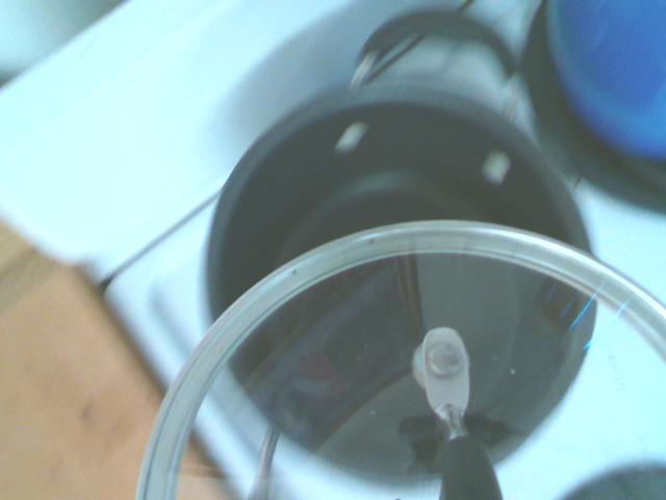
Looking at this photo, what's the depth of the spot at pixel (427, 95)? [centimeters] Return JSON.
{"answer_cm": 27.9}
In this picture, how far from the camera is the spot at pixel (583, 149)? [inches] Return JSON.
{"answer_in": 14.5}
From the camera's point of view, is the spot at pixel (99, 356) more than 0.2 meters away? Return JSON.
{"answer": true}
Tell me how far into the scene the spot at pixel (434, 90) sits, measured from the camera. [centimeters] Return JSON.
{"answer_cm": 28.0}
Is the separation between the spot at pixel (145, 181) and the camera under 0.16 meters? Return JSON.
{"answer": false}
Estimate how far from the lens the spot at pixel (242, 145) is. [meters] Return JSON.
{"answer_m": 0.350}
